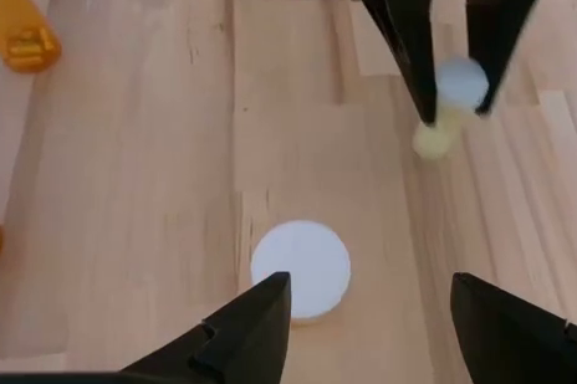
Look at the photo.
[request] Report the distance the bottle at pixel (1, 16) lies ahead of the fingertips along the gripper's heading. Roughly is fine.
[reply] 0.18m
[request] If I wanted my jaws lined up with the bottle at pixel (1, 16), how far would I slide sideways? Roughly is fine.
[reply] 0.22m left
